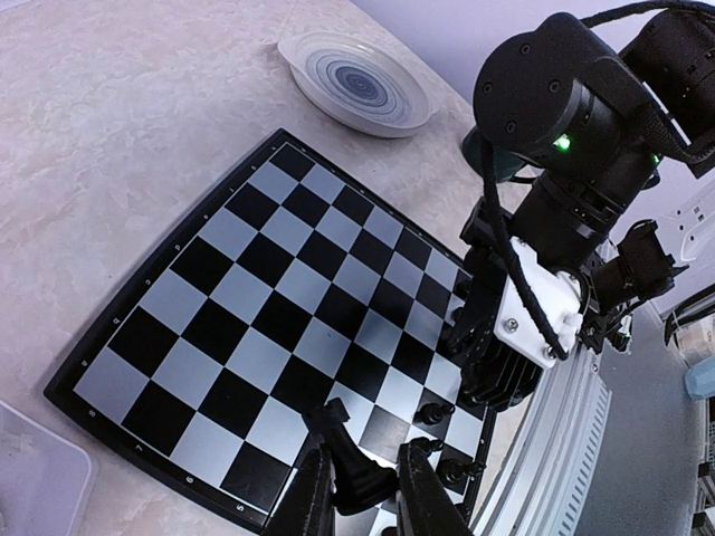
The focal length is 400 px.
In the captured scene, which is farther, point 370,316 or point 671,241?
point 671,241

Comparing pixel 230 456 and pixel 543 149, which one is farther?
pixel 230 456

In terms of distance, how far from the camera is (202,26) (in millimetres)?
381

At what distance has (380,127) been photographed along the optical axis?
402 millimetres

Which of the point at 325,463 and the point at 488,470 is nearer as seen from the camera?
the point at 325,463

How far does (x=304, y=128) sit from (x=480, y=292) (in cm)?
24.0

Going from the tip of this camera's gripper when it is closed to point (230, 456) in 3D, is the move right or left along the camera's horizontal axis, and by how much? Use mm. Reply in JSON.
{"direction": "left", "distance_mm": 72}

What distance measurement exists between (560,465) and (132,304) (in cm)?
39.4

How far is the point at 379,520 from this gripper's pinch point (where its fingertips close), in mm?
161

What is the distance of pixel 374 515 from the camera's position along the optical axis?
214 millimetres

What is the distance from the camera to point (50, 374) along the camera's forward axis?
175 mm

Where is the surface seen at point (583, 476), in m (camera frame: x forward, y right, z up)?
(0.333, 0.239, -0.221)

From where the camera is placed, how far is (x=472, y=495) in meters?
0.252

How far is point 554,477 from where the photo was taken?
0.314 meters

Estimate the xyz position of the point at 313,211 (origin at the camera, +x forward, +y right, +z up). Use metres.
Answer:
(0.305, -0.036, 0.044)

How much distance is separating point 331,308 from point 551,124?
186 mm

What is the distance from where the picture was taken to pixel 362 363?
0.263 m

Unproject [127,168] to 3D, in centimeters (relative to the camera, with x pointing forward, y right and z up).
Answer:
(26.0, -17.6, 7.7)

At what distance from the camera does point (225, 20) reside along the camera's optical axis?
0.405m

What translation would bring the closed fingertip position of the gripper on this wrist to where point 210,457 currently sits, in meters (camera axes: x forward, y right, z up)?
(0.095, -0.082, -0.052)

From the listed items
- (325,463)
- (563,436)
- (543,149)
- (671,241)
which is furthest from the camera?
(671,241)

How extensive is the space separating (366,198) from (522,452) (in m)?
0.271

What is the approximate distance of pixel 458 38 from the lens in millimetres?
608

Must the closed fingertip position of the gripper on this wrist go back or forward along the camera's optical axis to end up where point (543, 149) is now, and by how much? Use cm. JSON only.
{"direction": "forward", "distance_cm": 4.9}

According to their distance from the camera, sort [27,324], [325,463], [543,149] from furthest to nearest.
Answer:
1. [27,324]
2. [543,149]
3. [325,463]

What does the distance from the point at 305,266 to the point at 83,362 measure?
0.530 feet

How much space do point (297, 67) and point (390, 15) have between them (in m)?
0.396
